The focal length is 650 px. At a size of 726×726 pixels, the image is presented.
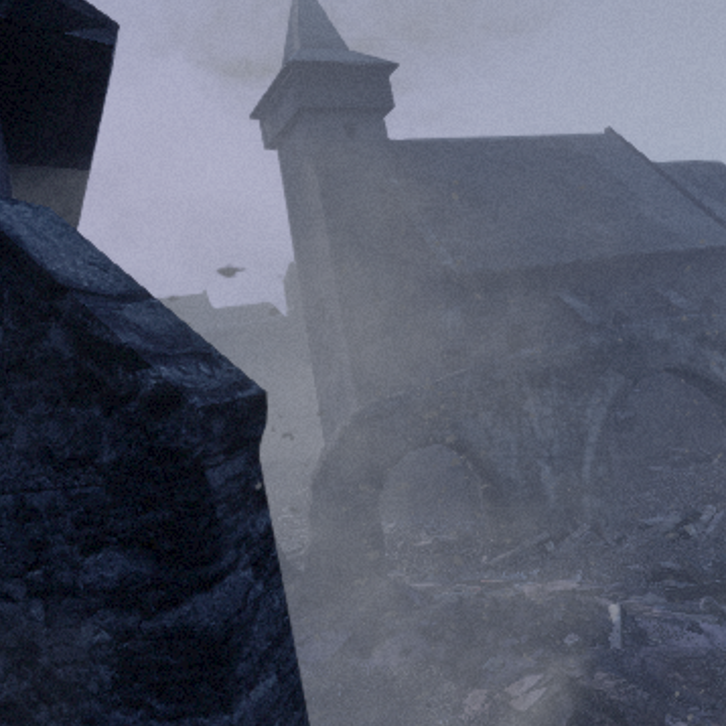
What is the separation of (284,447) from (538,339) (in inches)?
908

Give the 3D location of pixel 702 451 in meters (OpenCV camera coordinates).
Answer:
(10.96, 2.62, 23.08)

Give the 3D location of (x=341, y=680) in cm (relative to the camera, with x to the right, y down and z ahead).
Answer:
(-41, 483, 1101)

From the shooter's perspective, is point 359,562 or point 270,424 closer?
point 359,562

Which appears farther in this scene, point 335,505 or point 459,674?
point 335,505

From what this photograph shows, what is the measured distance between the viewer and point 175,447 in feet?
8.37

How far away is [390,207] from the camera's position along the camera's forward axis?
2219 cm

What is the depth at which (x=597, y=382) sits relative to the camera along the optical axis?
55.5 feet

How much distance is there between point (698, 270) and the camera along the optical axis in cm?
2491

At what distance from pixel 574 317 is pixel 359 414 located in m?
9.75

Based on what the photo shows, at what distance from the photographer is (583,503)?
16561 millimetres

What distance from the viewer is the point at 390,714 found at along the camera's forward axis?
969 cm

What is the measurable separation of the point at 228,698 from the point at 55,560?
2.93ft

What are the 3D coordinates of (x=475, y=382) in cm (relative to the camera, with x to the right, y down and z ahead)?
(255, 32, 1570)

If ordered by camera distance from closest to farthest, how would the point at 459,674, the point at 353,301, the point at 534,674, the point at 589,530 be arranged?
1. the point at 534,674
2. the point at 459,674
3. the point at 589,530
4. the point at 353,301

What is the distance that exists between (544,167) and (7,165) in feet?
80.2

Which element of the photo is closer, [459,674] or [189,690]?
[189,690]

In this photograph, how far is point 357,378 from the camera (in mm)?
21274

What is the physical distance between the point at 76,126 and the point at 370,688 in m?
8.98

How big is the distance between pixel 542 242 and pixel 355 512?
12451mm

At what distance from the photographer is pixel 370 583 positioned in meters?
13.9

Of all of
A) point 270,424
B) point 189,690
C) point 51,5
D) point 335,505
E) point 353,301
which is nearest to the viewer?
point 189,690

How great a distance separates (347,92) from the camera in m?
21.8
